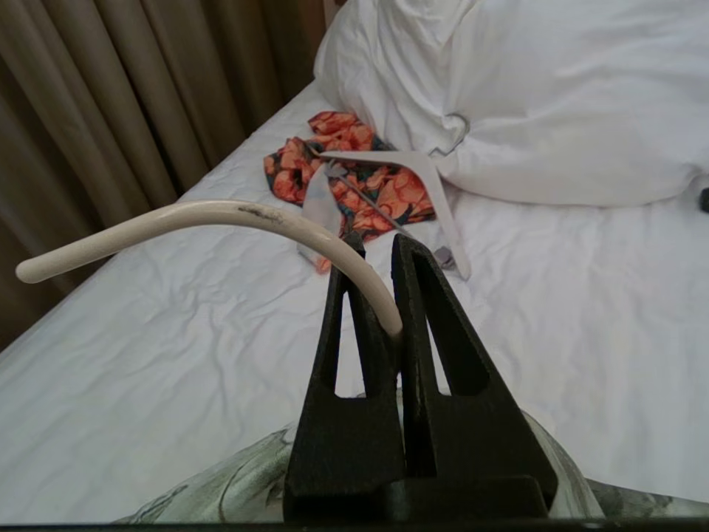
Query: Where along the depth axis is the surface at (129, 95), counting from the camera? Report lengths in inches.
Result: 60.4
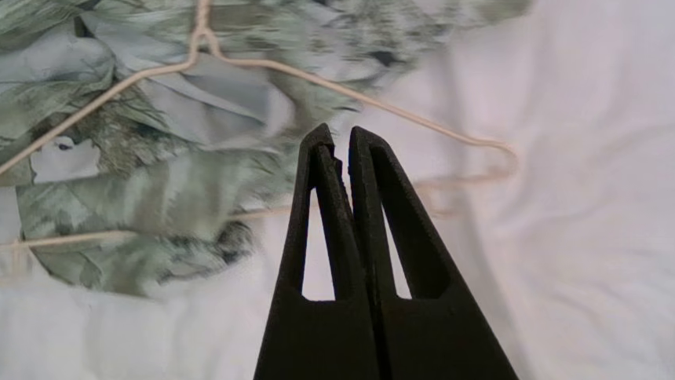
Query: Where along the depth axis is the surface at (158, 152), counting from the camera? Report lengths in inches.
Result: 11.4
